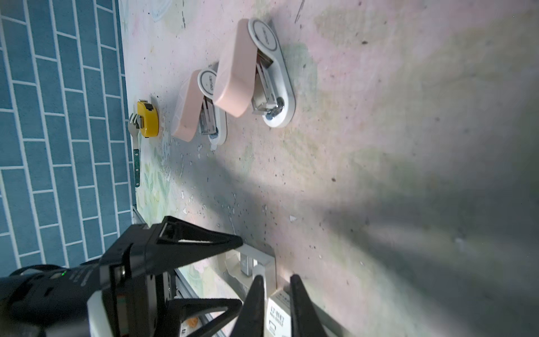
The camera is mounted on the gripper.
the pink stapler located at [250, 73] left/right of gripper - Left
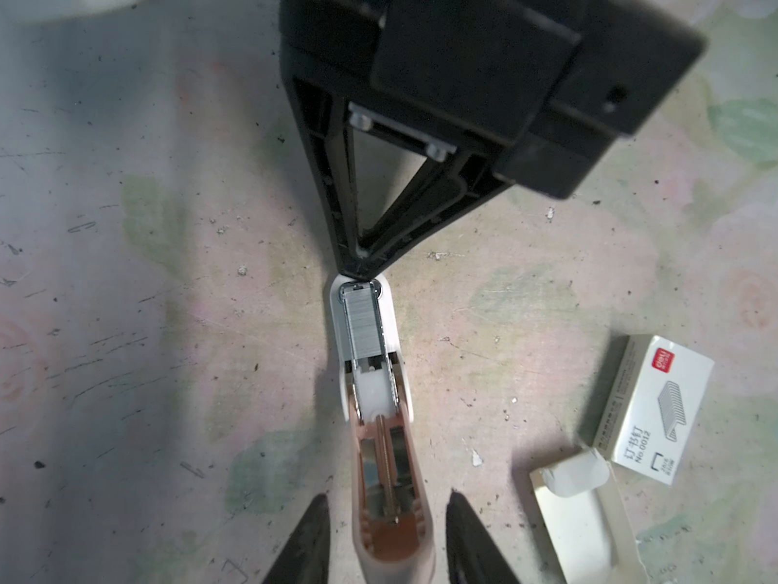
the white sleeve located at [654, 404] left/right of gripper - Right
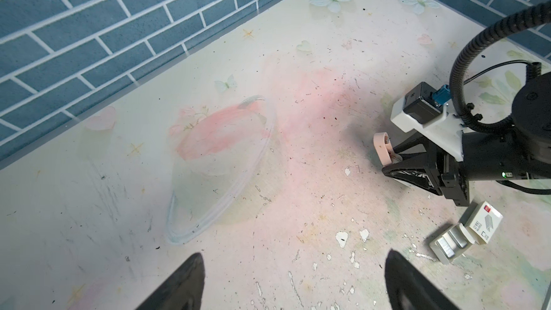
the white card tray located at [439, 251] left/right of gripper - Right
